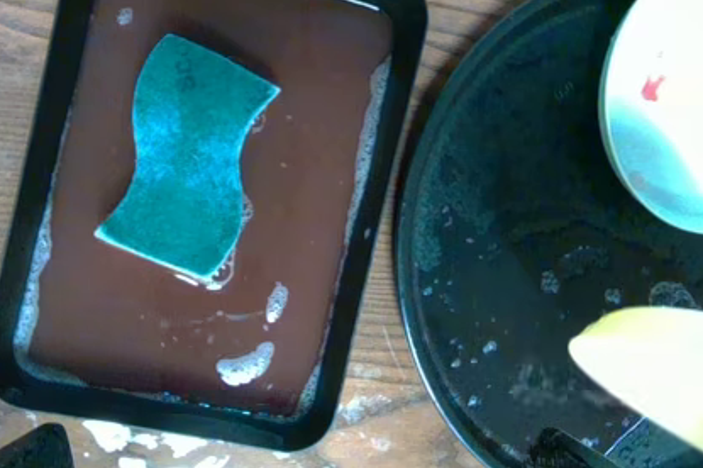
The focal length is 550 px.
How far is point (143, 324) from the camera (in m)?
0.319
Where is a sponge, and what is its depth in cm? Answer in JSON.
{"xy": [188, 158], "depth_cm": 30.2}
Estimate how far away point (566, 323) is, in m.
0.364
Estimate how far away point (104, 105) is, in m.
0.305
